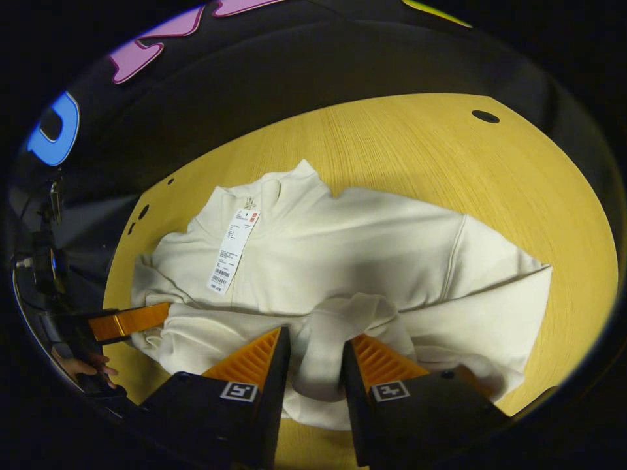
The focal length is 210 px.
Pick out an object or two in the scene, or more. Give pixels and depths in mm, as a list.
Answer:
- garment (352,248): 182 mm

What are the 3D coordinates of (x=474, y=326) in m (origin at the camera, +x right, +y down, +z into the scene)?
(0.112, 0.071, 0.100)

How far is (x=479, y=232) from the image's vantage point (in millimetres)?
137

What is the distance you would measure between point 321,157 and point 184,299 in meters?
0.288

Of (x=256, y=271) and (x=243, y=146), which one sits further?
(x=243, y=146)

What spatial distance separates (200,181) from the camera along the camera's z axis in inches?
15.06

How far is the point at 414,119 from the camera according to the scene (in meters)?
0.263

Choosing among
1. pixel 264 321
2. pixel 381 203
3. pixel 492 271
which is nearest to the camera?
pixel 492 271

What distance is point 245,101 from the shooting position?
12.49 inches

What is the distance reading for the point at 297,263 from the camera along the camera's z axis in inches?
7.73

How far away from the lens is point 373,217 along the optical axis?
0.188 meters

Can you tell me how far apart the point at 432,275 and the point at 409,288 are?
0.021 meters

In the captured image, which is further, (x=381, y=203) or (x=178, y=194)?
(x=178, y=194)

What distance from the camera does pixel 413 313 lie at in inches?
4.87

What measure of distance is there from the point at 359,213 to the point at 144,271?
35.3 cm

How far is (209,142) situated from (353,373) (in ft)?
1.743

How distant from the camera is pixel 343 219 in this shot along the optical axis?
0.649 feet

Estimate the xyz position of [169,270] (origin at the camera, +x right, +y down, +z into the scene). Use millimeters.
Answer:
(-217, 59, 258)
